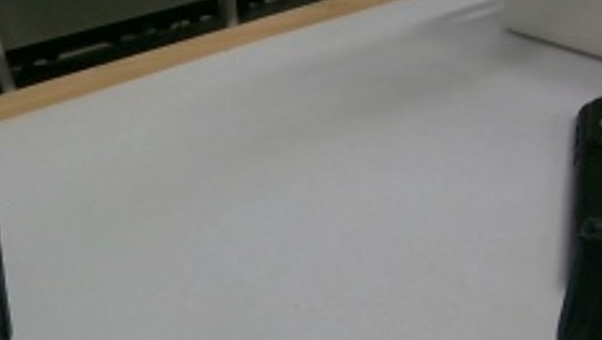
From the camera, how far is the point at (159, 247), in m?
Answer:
0.256
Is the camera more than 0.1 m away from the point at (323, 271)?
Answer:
Yes
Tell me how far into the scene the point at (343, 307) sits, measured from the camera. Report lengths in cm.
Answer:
22.5
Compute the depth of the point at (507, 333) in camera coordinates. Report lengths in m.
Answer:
0.214
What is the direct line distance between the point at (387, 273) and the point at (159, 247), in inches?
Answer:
4.1
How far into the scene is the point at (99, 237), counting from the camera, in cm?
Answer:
26.2
